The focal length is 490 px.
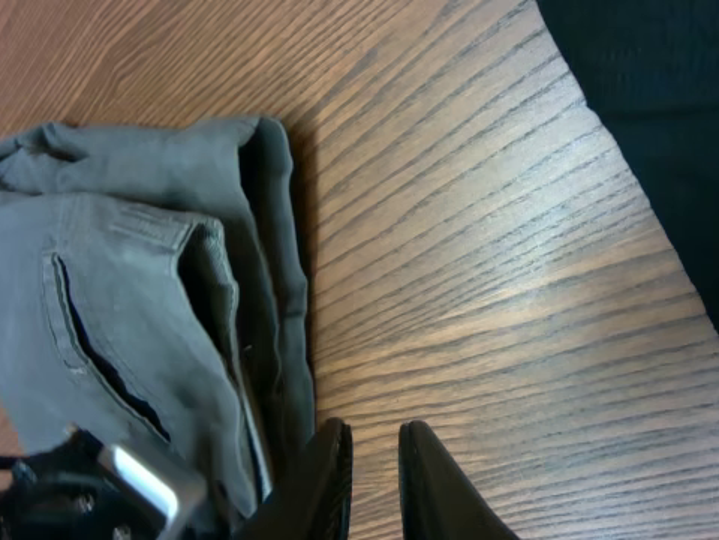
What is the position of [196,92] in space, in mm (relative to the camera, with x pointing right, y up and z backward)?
(-88, 96, -265)

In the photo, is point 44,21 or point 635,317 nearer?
point 635,317

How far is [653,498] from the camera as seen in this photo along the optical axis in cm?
18.8

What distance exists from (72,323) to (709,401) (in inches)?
12.33

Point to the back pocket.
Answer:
[93, 353]

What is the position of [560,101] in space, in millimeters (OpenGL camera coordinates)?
(75, 63, -178)

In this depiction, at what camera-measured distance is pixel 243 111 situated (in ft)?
0.827

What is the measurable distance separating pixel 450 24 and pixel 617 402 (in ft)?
0.539

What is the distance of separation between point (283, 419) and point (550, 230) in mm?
169

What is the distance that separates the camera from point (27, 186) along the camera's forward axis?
0.316 meters

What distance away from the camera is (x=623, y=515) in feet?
0.640

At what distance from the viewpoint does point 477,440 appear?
22.2 centimetres

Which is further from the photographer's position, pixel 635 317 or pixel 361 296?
pixel 361 296

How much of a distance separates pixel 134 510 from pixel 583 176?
8.45 inches

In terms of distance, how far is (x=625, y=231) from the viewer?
17.6 cm

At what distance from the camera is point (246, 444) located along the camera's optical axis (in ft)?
0.785

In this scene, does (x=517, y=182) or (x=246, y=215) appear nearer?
(x=517, y=182)

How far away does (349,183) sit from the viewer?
0.229 meters
